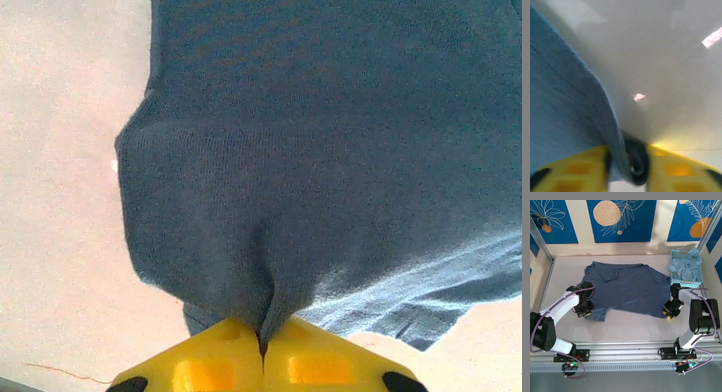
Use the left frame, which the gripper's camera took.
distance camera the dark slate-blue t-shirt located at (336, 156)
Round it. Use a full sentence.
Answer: The scene depth at the dark slate-blue t-shirt located at (336, 156) is 5 inches.
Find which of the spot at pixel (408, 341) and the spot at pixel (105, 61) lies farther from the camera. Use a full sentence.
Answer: Comparing the spot at pixel (105, 61) and the spot at pixel (408, 341), the more distant object is the spot at pixel (408, 341).
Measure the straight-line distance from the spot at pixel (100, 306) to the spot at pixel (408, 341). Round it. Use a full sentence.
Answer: The segment joining the spot at pixel (100, 306) and the spot at pixel (408, 341) has a length of 6 inches.
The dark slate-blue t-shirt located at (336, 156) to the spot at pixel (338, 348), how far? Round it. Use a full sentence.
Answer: The estimated distance from the spot at pixel (338, 348) to the dark slate-blue t-shirt located at (336, 156) is 3 inches.
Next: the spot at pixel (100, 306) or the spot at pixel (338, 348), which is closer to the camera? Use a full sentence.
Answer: Checking the spot at pixel (100, 306) against the spot at pixel (338, 348), the one with less depth is the spot at pixel (338, 348).
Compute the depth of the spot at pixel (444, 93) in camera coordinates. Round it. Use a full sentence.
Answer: The spot at pixel (444, 93) lies at roughly 5 inches from the camera.
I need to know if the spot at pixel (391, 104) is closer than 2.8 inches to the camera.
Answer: no
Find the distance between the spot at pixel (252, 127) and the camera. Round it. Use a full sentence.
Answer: The distance between the lens and the spot at pixel (252, 127) is 5 inches.
